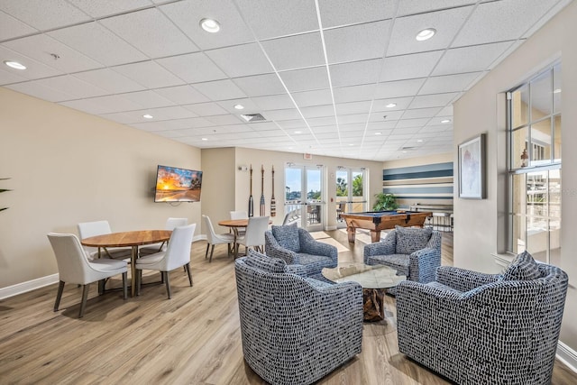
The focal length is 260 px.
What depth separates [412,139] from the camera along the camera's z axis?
643 centimetres

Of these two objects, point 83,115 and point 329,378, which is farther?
point 83,115

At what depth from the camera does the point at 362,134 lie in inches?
232

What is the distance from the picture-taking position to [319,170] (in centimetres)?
924

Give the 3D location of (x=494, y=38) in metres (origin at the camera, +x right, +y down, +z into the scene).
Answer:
(1.85, -1.38, 2.33)

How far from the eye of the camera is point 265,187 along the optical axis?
25.9ft

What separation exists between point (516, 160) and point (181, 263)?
418 centimetres

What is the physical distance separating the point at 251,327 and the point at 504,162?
317 cm

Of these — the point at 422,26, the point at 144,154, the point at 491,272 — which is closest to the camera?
the point at 422,26

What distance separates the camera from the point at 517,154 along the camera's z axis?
2824 millimetres

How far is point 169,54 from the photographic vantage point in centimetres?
257

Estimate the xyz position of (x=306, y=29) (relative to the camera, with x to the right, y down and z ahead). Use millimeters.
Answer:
(155, -1371, 2186)

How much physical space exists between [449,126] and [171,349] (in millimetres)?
5861

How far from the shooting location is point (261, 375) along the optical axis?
1812 mm

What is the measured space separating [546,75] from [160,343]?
425cm

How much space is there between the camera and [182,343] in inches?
90.3

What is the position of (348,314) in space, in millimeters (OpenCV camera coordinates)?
(449, 911, 1946)

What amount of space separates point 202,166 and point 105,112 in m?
3.29

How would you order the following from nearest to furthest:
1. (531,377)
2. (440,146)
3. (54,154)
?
(531,377) < (54,154) < (440,146)

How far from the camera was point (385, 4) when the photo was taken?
74.5 inches

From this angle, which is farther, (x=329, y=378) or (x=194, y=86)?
(x=194, y=86)

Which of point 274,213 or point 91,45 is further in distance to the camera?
point 274,213

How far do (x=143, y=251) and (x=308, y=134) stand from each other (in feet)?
13.0
